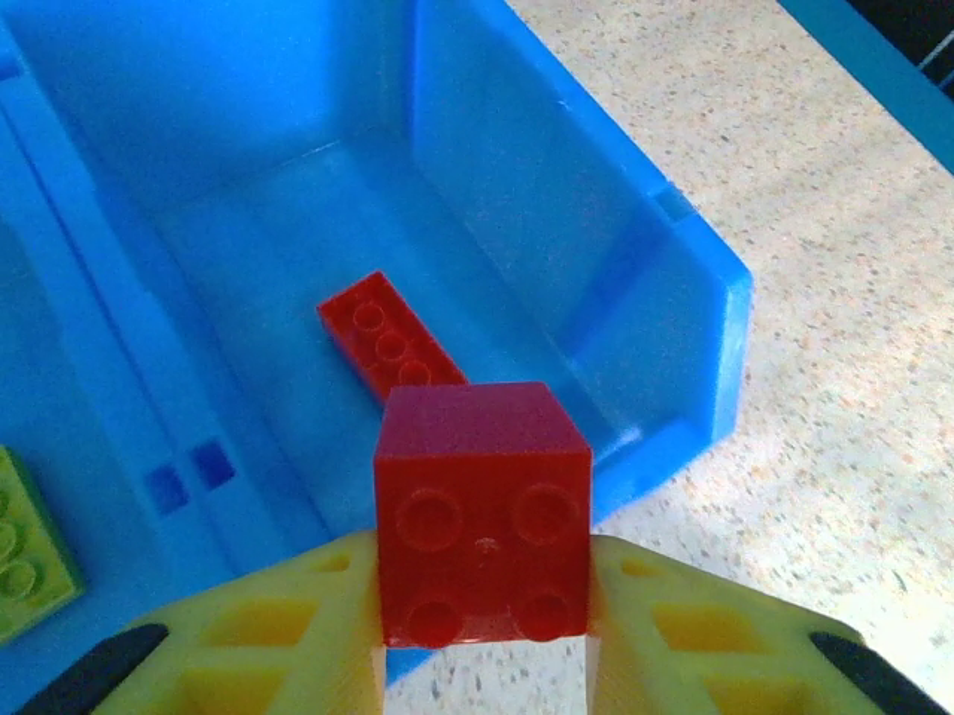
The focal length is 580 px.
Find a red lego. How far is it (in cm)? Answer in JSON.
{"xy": [482, 465], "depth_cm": 8.4}
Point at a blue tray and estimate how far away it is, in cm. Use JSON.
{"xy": [216, 163], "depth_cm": 26.2}
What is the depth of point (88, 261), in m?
0.143
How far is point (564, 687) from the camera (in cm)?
21.9
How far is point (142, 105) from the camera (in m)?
0.222
